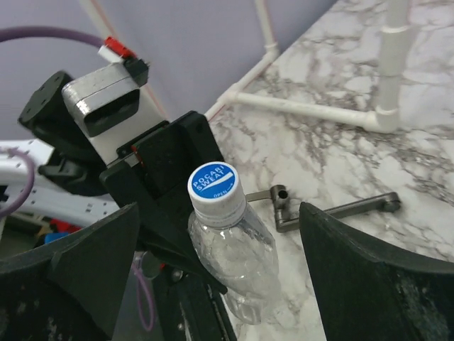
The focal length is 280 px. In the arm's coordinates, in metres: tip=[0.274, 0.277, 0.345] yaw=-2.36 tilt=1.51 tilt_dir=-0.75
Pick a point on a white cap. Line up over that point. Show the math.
White cap: at (218, 198)
Spot straight below the gripper: (221, 210)
Error right in the picture ~ 0.004 m
Error up in the picture ~ 0.003 m
Picture right, in the arm's axes = (cos(yaw), sin(yaw)) = (cos(-2.36), sin(-2.36)) = (-0.710, -0.704)
Picture up, in the arm's axes = (-sin(yaw), cos(yaw)) = (0.704, -0.710)
Move = error right * picture right + error up * picture up = 0.004 * (-0.710, -0.704) + 0.003 * (0.704, -0.710) = (-0.001, -0.005) m
Goal = tip + move = (0.274, 0.277) + (-0.001, -0.005) = (0.273, 0.272) m
Length of the move = sqrt((-0.001)**2 + (-0.005)**2) = 0.005 m
Already lined up (within 0.02 m)? 0.005 < 0.02, so yes
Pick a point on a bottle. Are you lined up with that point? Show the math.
Bottle: at (234, 244)
Spot straight below the gripper: (221, 210)
Error right in the picture ~ -0.009 m (as if seen from straight overhead; perspective puts the point's pixel right of the landing spot)
Error up in the picture ~ -0.008 m
Picture right, in the arm's axes = (cos(yaw), sin(yaw)) = (cos(-2.36), sin(-2.36)) = (-0.710, -0.704)
Picture up, in the arm's axes = (-sin(yaw), cos(yaw)) = (0.704, -0.710)
Move = error right * picture right + error up * picture up = -0.009 * (-0.710, -0.704) + (-0.008) * (0.704, -0.710) = (0.001, 0.012) m
Goal = tip + move = (0.274, 0.277) + (0.001, 0.012) = (0.275, 0.289) m
Length of the move = sqrt(0.001**2 + 0.012**2) = 0.012 m
Lined up (within 0.02 m)? 0.012 < 0.02, so yes
